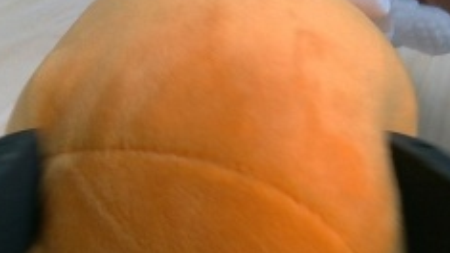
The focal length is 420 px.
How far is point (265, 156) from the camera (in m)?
0.070
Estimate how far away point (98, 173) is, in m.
0.075
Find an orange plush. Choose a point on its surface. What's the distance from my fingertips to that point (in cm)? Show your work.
Where the fingertips would meet: at (201, 152), depth ≈ 11.4 cm
Orange plush: at (215, 98), depth ≈ 7.3 cm
Forward = object depth − fingertip depth = 7.3 − 11.4 = -4.1 cm
Right of the fingertips ≈ -0.1 cm
Down from the fingertips ≈ -1.2 cm
Straight-line distance = √(forward² + right² + down²) = √((-4.1)² + (-0.1)² + (-1.2)²) = 4.3 cm
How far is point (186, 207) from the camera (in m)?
0.069
